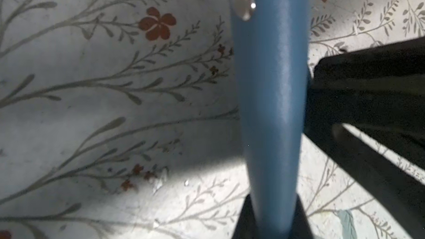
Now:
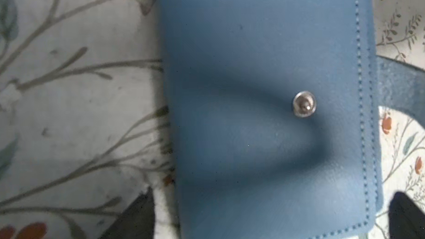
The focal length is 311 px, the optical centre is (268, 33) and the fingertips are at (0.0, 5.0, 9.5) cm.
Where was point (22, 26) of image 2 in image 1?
out of view
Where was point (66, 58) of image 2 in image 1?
[14, 86]
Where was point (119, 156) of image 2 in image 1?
[74, 167]
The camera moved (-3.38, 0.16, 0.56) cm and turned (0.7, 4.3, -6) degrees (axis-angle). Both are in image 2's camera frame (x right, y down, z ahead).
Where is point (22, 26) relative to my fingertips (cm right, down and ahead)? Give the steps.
In image 1: out of view, so can't triangulate
Depth ≈ 8.4 cm
Right of the camera = (x - centre x) × depth / focal length = (22 - 268) × 8.4 / 311 = -6.6 cm
Down from the camera = (y - centre y) × depth / focal length = (26 - 33) × 8.4 / 311 = -0.2 cm
From the fingertips = (right, down, depth) - fingertips = (-6.6, -0.2, 8.4) - (0.0, 5.0, 9.5) = (-6.6, -5.2, -1.1) cm
Would the fingertips close on that exact spot? no
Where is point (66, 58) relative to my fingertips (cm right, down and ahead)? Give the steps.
In image 1: (14, 86)
Lens distortion: small
Corrected for the turn = (14, 86) rotated by (-0.7, -4.3, 6) degrees = (-33, 64)
Disparity in x = -33 - 66 = -99 px
Pixels from centre = -33 - 268 = -301 px
Depth = (focal length × move right - pixels from centre × move ahead) / disparity = (311 × (-3.38) - (-301) × 0.56) / (-99) = (-1051.18 - (-168.56)) / (-99) = -882.62 / (-99) = 8.9 cm
Right of the camera = (x - centre x) × depth / focal length = (66 - 268) × 8.9 / 311 = -5.8 cm
Down from the camera = (y - centre y) × depth / focal length = (58 - 33) × 8.9 / 311 = 0.7 cm
From the fingertips = (right, down, depth) - fingertips = (-5.8, 0.7, 8.9) - (0.0, 5.0, 9.5) = (-5.8, -4.3, -0.6) cm
Would the fingertips close on that exact spot? no
